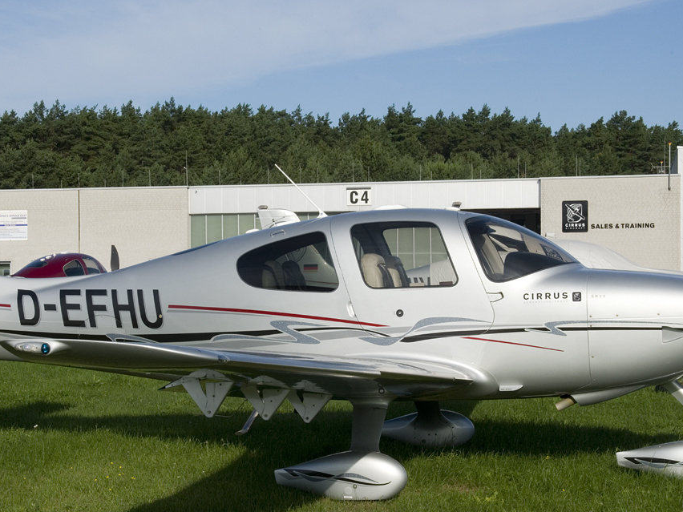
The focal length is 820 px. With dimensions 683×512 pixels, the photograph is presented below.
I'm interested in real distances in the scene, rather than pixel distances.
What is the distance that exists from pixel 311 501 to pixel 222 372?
1723mm

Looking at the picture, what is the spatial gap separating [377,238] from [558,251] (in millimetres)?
1633

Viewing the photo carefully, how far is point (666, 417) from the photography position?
32.0 ft

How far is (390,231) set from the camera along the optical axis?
23.7 ft

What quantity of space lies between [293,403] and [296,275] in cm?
123

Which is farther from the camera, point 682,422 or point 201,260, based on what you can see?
point 682,422

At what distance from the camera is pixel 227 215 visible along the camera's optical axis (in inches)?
1805

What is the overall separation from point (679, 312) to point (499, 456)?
2.23m

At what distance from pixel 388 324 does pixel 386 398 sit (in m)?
0.63

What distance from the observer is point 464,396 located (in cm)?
707

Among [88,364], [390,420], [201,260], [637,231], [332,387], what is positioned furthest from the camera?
[637,231]

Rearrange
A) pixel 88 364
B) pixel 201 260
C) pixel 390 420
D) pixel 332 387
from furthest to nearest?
pixel 390 420 > pixel 201 260 > pixel 332 387 > pixel 88 364

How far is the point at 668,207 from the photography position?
4493 cm

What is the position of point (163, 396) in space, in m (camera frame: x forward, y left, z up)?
(11.75, 2.60, -2.04)

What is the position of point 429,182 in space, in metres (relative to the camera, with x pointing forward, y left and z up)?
(44.00, -4.62, 3.88)

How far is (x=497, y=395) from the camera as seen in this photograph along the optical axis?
7066 millimetres

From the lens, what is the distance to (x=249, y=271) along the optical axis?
7393 mm

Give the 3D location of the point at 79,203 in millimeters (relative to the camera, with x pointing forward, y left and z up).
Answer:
(46556, 15006, 3030)

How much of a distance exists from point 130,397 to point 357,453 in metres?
5.70

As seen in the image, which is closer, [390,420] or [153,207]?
[390,420]

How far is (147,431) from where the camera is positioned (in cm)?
922

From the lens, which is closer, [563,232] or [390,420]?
[390,420]

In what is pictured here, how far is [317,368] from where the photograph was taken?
583cm
